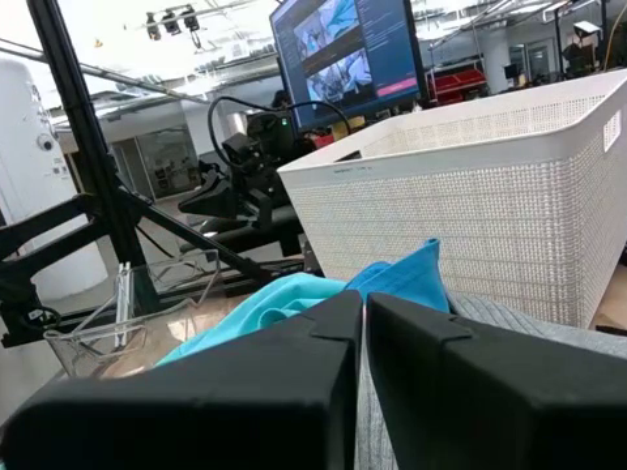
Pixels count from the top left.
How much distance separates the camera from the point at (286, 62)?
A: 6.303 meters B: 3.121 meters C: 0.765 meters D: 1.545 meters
D: 1.545 meters
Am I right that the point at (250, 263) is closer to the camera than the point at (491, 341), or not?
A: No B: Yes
A: No
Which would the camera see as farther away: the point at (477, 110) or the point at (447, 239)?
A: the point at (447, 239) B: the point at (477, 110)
B: the point at (477, 110)
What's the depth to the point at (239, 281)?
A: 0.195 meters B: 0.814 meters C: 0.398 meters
B: 0.814 meters
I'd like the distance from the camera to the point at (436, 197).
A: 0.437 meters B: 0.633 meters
A: 0.437 meters
